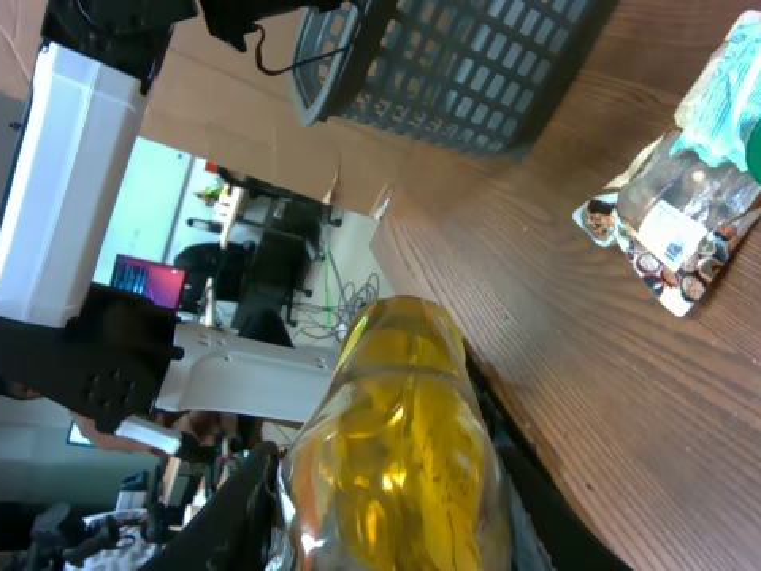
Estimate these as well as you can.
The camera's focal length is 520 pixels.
Operator: What's the grasp width for the white barcode label near (669,235)?
[1] 3 centimetres
[2] 5 centimetres
Robot: 2
Operator: Camera distance of the white barcode label near (669,235)?
[1] 41 centimetres
[2] 69 centimetres
Robot: 1
